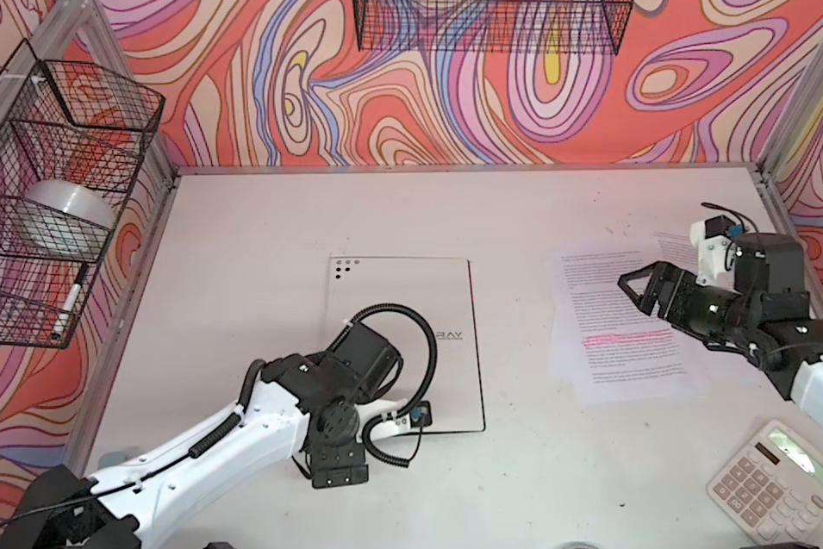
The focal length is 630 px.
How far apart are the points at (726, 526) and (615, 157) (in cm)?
70.2
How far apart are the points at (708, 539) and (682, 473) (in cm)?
8.3
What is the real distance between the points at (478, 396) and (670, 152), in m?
0.665
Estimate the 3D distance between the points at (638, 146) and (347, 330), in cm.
79.9
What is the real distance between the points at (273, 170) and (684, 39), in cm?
80.7
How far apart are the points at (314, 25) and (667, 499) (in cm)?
89.2
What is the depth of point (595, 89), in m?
1.160
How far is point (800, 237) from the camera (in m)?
1.196
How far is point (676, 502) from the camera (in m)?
0.841
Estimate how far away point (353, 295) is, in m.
1.051
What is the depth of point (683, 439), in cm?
90.0
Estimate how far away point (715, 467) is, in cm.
86.7
